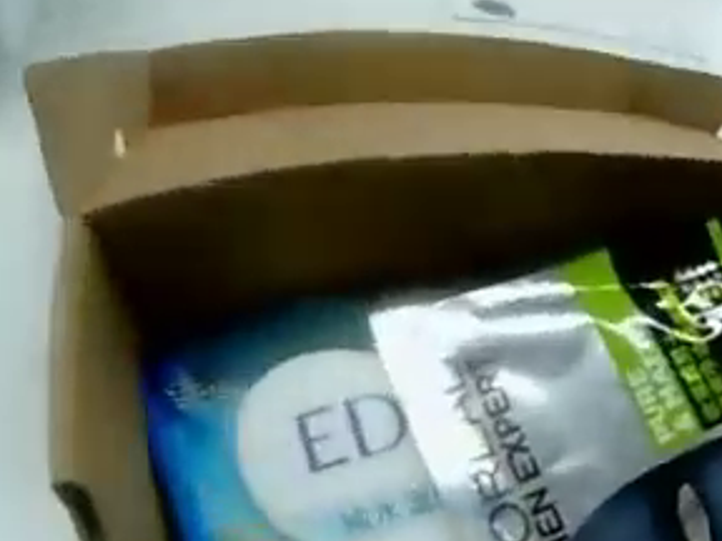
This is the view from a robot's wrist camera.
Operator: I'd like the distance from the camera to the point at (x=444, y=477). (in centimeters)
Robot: 13.1
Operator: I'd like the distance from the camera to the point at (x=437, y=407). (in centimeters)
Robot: 14.3
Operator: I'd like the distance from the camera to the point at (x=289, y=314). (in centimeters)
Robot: 15.6
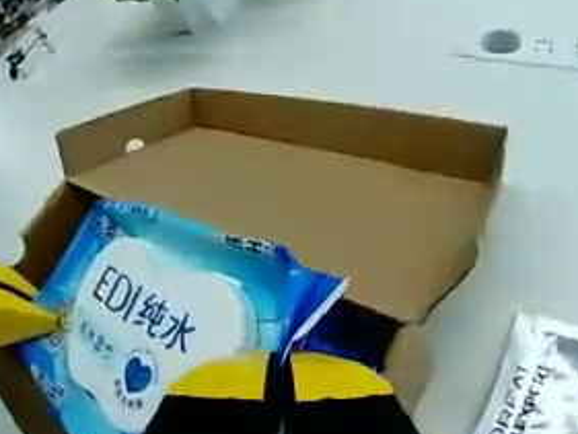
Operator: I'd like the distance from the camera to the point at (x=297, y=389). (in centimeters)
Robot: 8.8
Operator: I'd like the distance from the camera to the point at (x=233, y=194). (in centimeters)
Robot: 28.1
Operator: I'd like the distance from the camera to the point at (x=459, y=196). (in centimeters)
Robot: 25.7
